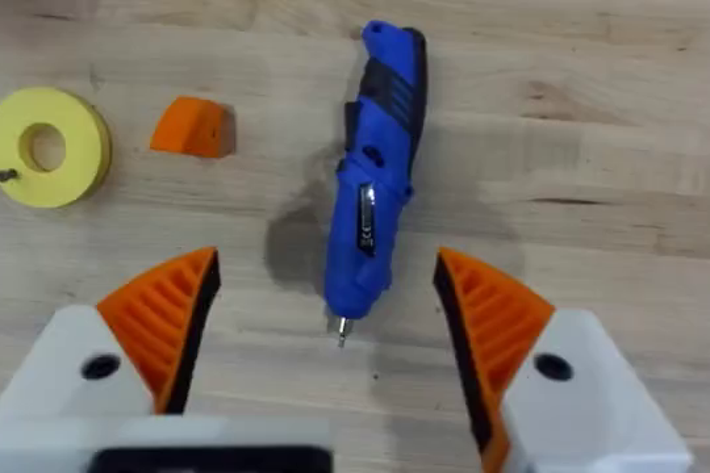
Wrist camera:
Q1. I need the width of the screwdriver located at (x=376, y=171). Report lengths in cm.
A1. about 5.4 cm

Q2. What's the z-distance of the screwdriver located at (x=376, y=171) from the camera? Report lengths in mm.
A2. about 324 mm

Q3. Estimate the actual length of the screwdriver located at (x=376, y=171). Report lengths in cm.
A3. about 20.4 cm

